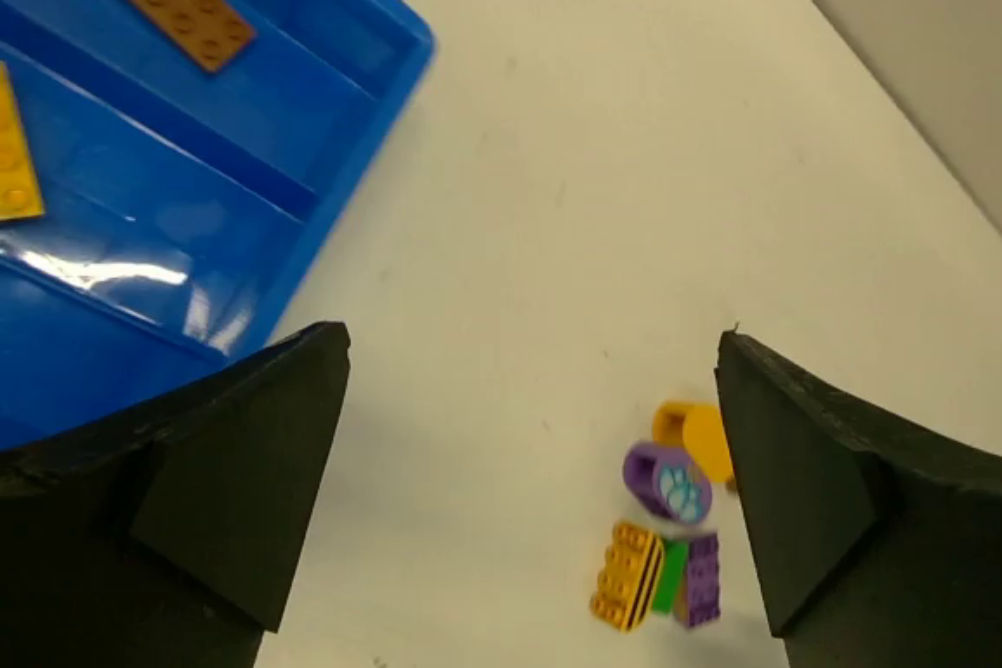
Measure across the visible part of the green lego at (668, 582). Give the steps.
True size ≈ 4.6 cm
Endpoints: (663, 613), (677, 540)
Size in pixels = √((677 − 663)² + (613 − 540)²) = 74 px
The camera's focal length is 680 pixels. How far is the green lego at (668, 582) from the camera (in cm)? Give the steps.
Depth = focal length × true size ÷ size in pixels = 680 × 4.6 ÷ 74 = 42.3 cm
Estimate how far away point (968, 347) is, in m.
0.758
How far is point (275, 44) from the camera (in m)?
0.345
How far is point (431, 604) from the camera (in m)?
0.384
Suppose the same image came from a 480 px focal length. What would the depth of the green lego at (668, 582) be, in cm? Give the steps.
Depth = focal length × true size ÷ size in pixels = 480 × 4.6 ÷ 74 = 29.8 cm
